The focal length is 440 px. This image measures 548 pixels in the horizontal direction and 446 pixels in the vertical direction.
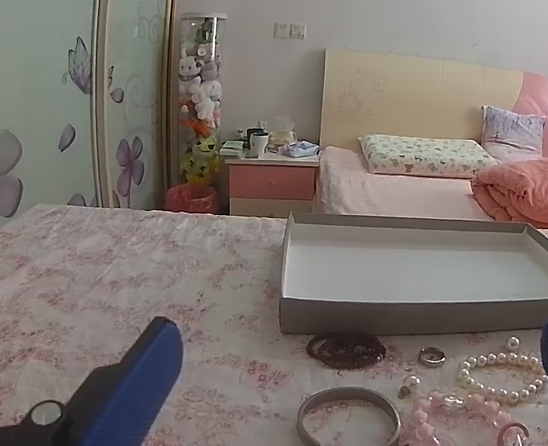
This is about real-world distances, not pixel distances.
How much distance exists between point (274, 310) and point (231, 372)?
95mm

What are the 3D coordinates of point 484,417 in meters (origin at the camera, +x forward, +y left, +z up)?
(0.257, -0.141, -0.140)

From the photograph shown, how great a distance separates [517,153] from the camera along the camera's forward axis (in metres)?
2.066

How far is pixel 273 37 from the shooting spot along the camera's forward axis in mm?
2256

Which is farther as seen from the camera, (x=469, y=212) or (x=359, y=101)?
(x=359, y=101)

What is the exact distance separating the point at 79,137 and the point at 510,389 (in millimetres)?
1547

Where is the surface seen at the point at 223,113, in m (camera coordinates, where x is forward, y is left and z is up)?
(2.418, 0.302, 0.612)

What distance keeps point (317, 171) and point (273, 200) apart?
264 mm

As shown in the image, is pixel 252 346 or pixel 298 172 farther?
pixel 298 172

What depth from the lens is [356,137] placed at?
2.325 metres

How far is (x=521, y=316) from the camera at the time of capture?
13.45 inches

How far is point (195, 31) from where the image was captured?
211.3cm

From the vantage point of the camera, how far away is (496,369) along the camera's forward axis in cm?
30.5

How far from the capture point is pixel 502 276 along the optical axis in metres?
0.448

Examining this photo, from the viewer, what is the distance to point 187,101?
2.202 metres

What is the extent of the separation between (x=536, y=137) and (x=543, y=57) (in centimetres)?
56.0

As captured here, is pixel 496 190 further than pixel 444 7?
No
